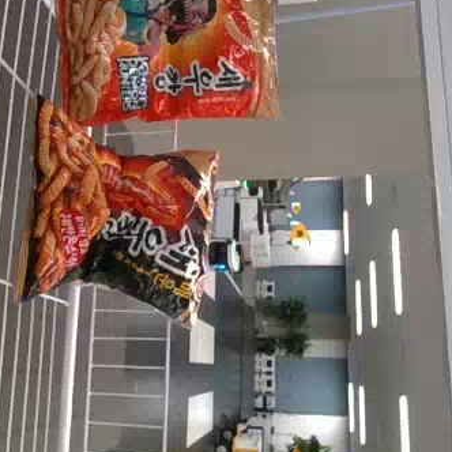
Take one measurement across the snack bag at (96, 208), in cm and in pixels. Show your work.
True size ~ 15.2 cm
Edges: (33, 198), (209, 227)
Apparent size = sqrt((209 - 33)**2 + (227 - 198)**2) = 178 px
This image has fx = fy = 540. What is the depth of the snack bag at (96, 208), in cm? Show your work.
Depth = focal length * true size / apparent size = 540 * 15.2 / 178 = 46.1 cm
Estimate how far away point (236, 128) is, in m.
1.92
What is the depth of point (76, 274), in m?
0.47
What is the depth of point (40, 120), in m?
0.45
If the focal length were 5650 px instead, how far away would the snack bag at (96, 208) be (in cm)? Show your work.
Depth = focal length * true size / apparent size = 5650 * 15.2 / 178 = 482.5 cm
